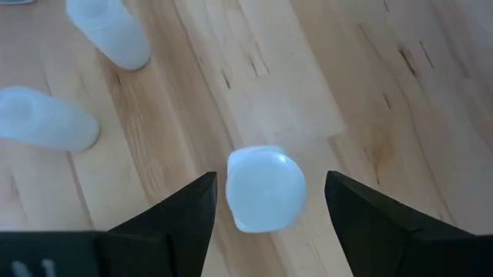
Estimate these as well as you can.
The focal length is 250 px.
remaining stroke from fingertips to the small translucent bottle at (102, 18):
7.2cm
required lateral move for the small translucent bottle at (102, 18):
Left
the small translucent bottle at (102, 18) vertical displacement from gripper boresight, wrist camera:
Up 7.3cm
